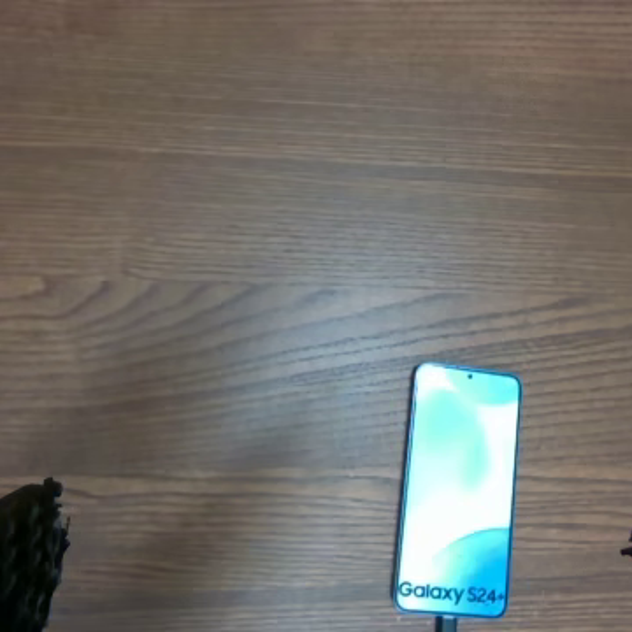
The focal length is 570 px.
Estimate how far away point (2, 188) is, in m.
0.366
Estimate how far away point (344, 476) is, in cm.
37.1
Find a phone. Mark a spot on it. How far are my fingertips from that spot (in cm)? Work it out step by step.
Where the fingertips would meet: at (329, 519), depth ≈ 9.5 cm
Phone: at (464, 427), depth ≈ 38.0 cm
Forward = object depth - fingertip depth = 38.0 - 9.5 = 28.5 cm
Right of the fingertips ≈ 8.7 cm
Down from the fingertips ≈ 4.0 cm
Total distance = √(forward² + right² + down²) = √(28.5² + 8.7² + 4.0²) = 30.1 cm
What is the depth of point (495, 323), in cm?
40.4
